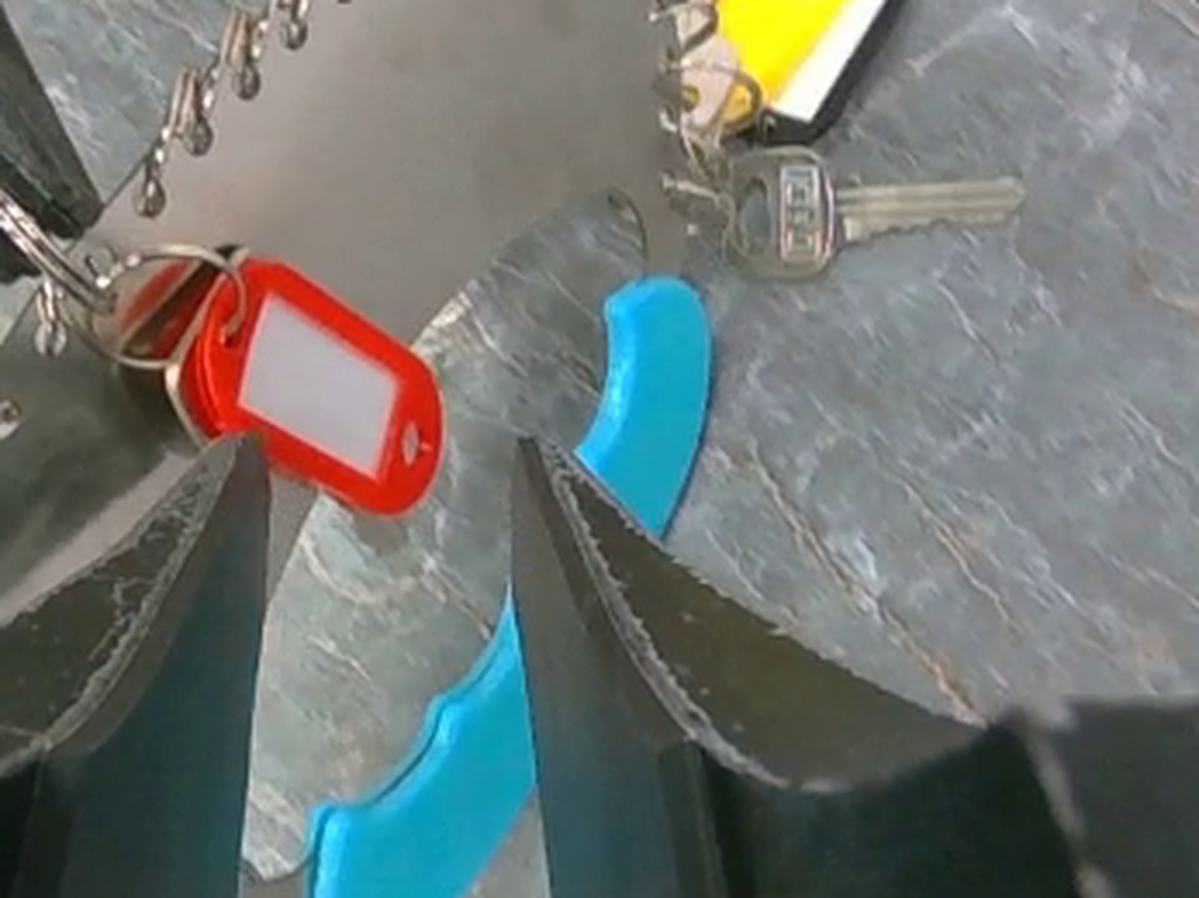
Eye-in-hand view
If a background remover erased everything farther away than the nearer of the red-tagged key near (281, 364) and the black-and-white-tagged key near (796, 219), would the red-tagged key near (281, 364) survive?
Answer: yes
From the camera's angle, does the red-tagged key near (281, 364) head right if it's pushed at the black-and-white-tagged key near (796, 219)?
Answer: yes
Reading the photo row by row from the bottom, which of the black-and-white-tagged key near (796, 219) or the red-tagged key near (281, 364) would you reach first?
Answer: the red-tagged key
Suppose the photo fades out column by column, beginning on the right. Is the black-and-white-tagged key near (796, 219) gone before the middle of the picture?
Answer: yes
